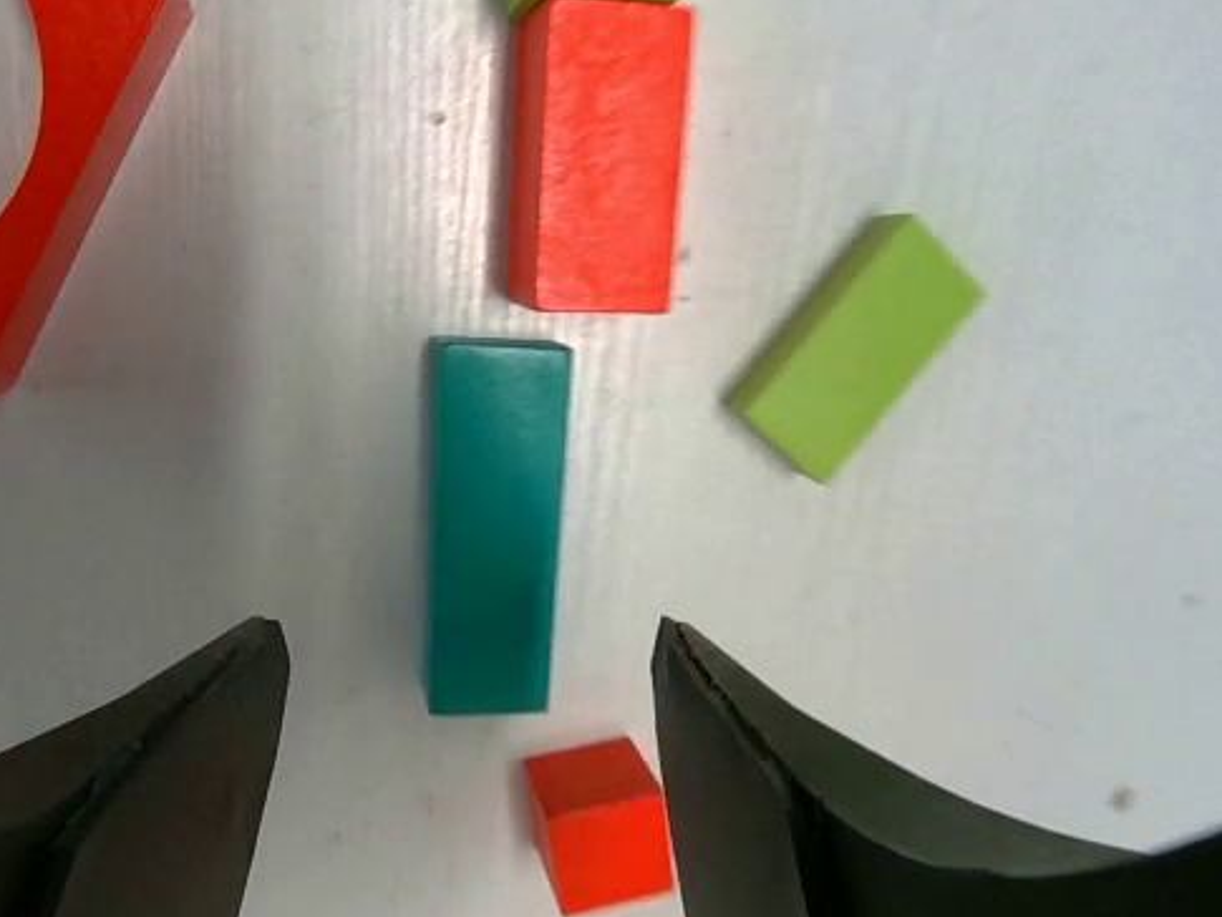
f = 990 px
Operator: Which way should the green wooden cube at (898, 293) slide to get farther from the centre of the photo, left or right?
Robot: Right.
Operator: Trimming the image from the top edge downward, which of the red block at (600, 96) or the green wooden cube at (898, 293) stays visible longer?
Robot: The green wooden cube.
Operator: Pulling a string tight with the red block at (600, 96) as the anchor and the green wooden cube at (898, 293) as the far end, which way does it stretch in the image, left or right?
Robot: Right.
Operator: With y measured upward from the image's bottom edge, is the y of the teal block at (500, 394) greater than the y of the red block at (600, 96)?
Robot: No.
